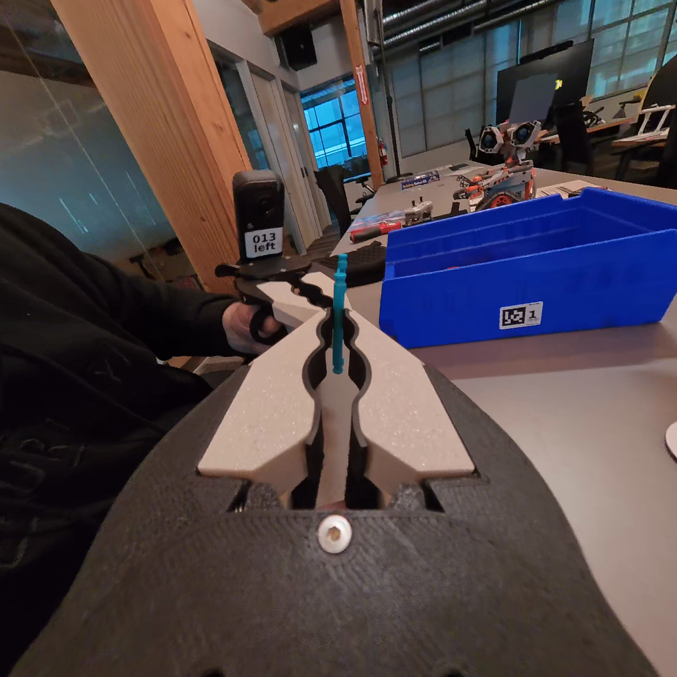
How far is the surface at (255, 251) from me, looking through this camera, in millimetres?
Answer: approx. 291 mm
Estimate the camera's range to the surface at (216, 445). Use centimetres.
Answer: approx. 6.8 cm
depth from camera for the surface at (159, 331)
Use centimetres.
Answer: approx. 39.0 cm
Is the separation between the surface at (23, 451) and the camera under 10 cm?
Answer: no
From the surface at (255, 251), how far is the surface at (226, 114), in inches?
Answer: approx. 22.2 in
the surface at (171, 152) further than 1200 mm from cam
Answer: no
